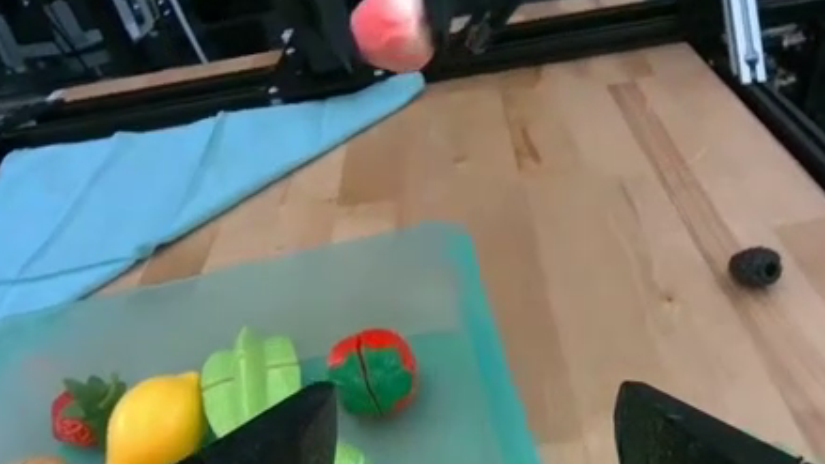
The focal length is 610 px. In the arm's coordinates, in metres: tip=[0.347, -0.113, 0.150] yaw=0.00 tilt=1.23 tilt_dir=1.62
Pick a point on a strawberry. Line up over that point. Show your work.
Strawberry: at (83, 404)
Where the gripper would land: below the image
Gap right in the image ≈ -0.205 m
Gap up in the image ≈ 0.137 m
Image right, in the arm's axes = (cos(yaw), sin(yaw)) = (cos(0.00), sin(0.00)) = (1.000, 0.000)
Image up, in the arm's axes = (-sin(yaw), cos(yaw)) = (0.000, 1.000)
Move = gap right * image right + gap up * image up = -0.205 * (1.000, 0.000) + 0.137 * (0.000, 1.000) = (-0.205, 0.137) m
Target = tip + move = (0.347, -0.113) + (-0.205, 0.137) = (0.142, 0.024) m
Length of the move = sqrt((-0.205)^2 + 0.137^2) = 0.247 m
Lined up before the move (within 0.02 m)? 0.247 >= 0.02, so no
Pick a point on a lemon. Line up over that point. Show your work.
Lemon: at (158, 423)
Where the gripper would land: below the image
Gap right in the image ≈ -0.155 m
Gap up in the image ≈ 0.116 m
Image right, in the arm's axes = (cos(yaw), sin(yaw)) = (cos(0.00), sin(0.00)) = (1.000, 0.000)
Image up, in the arm's axes = (-sin(yaw), cos(yaw)) = (0.000, 1.000)
Move = gap right * image right + gap up * image up = -0.155 * (1.000, 0.000) + 0.116 * (0.000, 1.000) = (-0.155, 0.116) m
Target = tip + move = (0.347, -0.113) + (-0.155, 0.116) = (0.192, 0.003) m
Length of the move = sqrt((-0.155)^2 + 0.116^2) = 0.194 m
Lined up before the move (within 0.02 m)? 0.194 >= 0.02, so no
